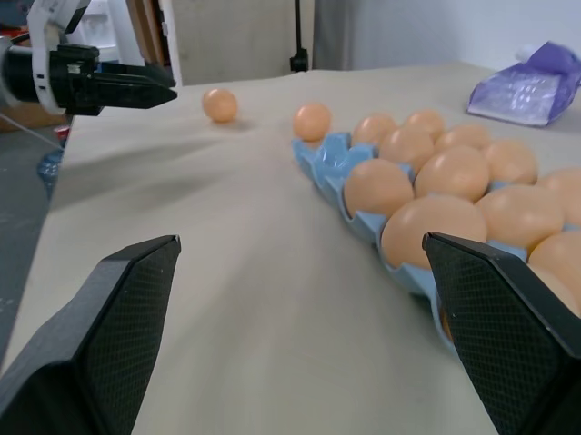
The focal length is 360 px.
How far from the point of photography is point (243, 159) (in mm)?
360

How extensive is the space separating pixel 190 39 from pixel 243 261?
3.119 feet

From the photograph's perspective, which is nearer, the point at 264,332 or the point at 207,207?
the point at 264,332

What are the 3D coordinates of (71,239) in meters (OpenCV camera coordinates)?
(-0.153, 0.015, 0.247)

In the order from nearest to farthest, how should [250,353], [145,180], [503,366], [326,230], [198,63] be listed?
[503,366]
[250,353]
[326,230]
[145,180]
[198,63]

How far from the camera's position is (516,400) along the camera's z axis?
65mm

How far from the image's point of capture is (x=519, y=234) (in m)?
0.185

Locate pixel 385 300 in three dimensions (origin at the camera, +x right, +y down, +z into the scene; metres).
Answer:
(0.052, 0.045, 0.195)

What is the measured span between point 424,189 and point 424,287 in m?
0.086

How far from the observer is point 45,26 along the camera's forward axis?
0.284m

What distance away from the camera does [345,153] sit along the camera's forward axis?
1.015 ft

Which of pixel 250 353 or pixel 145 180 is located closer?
pixel 250 353

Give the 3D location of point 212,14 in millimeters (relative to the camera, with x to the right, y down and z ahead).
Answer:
(-213, -551, 964)

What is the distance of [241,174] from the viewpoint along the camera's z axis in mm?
328

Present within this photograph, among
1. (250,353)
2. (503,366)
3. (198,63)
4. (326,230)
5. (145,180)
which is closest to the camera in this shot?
(503,366)

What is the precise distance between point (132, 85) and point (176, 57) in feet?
2.584

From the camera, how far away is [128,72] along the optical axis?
1.089 ft

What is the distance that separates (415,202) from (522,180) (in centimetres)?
10.2

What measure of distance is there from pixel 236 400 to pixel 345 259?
0.109 metres

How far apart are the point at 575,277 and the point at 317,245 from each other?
13.4 centimetres

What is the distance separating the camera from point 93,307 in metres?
0.062

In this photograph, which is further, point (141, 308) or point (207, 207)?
point (207, 207)

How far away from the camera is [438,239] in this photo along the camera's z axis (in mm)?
98
